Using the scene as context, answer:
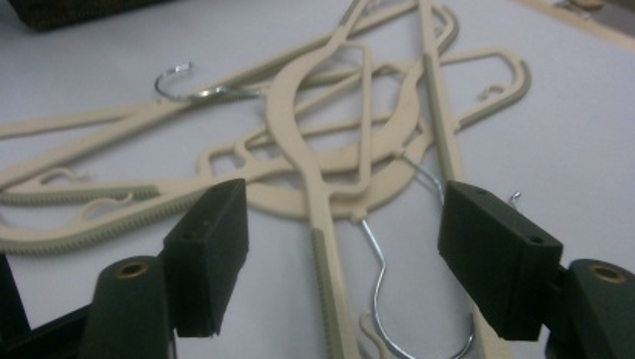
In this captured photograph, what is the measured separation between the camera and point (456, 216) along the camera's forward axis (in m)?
0.092

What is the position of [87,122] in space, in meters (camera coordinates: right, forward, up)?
(-0.151, 0.217, 0.037)

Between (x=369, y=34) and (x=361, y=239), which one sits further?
(x=369, y=34)

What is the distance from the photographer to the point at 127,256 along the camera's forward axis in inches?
6.47

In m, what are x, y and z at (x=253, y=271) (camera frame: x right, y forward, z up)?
(-0.031, 0.164, -0.045)

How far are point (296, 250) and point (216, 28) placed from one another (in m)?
0.232

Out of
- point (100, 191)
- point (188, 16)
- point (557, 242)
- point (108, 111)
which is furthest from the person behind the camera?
point (188, 16)

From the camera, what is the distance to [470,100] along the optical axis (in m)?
0.264

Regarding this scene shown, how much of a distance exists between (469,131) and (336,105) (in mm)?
97

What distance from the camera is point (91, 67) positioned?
0.836ft

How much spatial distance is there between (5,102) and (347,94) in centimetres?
23.8

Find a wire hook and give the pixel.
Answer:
(376, 302)

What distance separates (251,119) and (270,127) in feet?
0.073

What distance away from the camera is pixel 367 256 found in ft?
0.570

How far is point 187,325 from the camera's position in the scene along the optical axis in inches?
2.76

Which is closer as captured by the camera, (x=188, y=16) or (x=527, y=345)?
(x=527, y=345)

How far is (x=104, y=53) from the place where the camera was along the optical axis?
0.876 ft

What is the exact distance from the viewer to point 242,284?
160 millimetres
